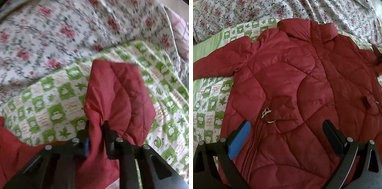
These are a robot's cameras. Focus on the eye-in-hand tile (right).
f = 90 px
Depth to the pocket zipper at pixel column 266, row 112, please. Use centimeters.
15.7 cm.
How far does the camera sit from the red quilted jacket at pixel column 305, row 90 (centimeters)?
18.0 cm.
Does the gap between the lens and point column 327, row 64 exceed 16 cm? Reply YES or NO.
YES.
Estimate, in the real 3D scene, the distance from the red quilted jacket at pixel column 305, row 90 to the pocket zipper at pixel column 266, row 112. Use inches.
3.5 in.
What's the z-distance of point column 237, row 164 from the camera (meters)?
0.096 m.
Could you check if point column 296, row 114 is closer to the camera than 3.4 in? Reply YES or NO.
NO.
